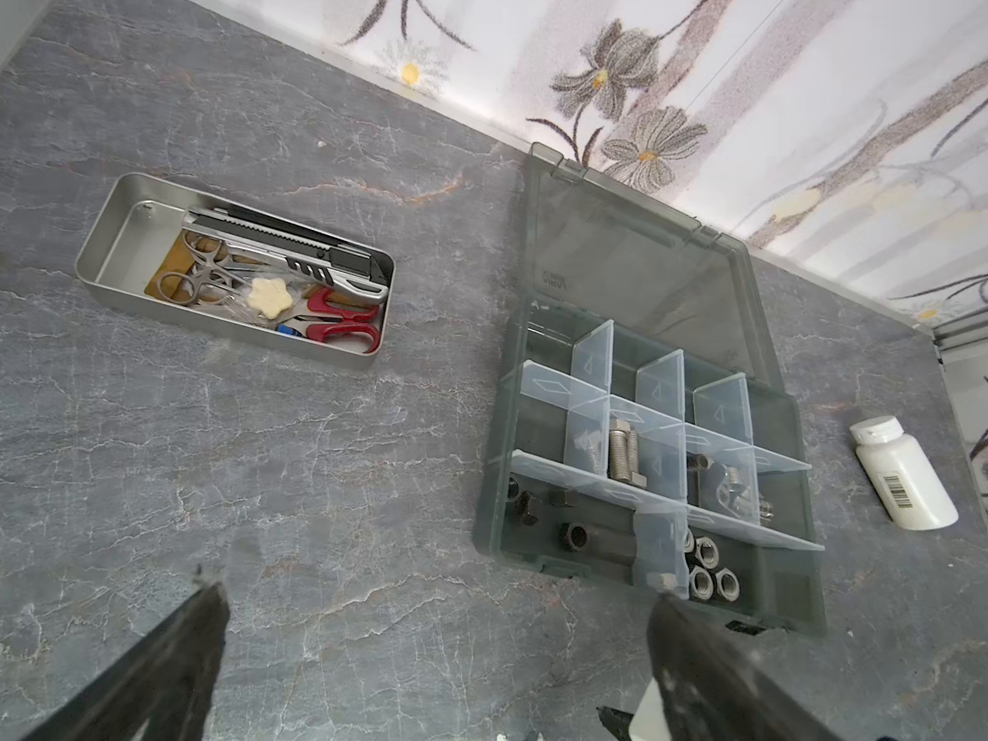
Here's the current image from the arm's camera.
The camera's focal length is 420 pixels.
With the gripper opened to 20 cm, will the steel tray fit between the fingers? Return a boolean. True
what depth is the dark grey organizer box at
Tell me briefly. Roughly 29.0 cm from the viewpoint.
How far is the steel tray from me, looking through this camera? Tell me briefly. 29.8 cm or so.
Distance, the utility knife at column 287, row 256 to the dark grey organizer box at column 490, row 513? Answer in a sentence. I'd say 22.5 cm.
